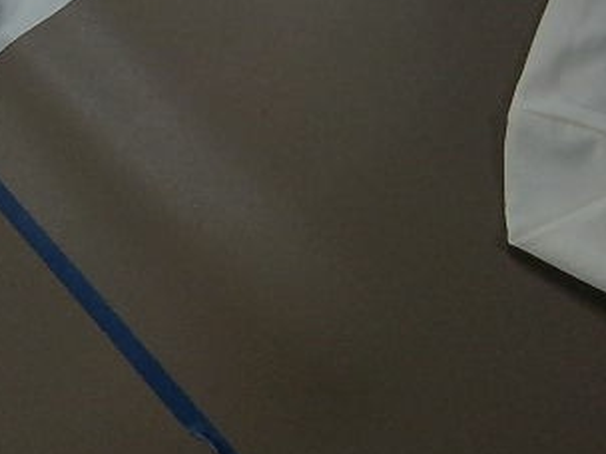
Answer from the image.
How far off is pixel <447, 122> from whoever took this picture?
approximately 43.3 centimeters
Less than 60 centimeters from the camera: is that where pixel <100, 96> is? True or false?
true
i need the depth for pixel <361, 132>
approximately 43.5 centimeters
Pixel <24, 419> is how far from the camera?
approximately 42.2 centimeters
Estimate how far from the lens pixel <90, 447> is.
approximately 41.8 centimeters
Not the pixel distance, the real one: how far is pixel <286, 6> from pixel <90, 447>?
approximately 22.6 centimeters
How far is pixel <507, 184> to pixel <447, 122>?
approximately 3.8 centimeters
